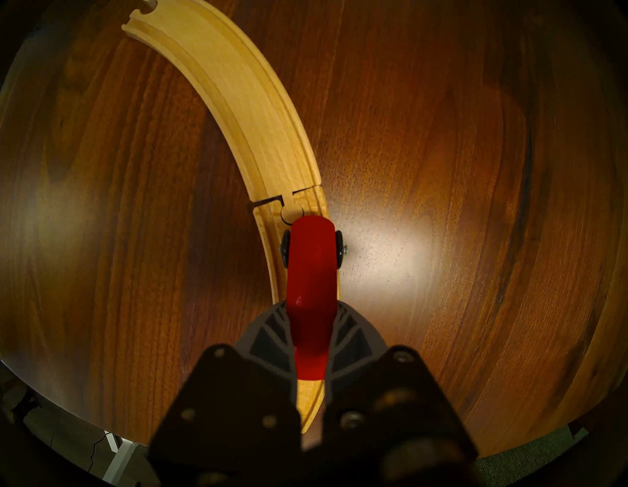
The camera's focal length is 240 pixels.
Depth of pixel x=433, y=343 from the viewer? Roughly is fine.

16 cm

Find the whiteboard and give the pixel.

not in this picture

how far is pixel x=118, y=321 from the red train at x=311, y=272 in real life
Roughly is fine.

14 cm

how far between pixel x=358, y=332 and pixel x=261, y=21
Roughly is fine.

17 cm

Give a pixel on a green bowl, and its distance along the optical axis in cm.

not in this picture

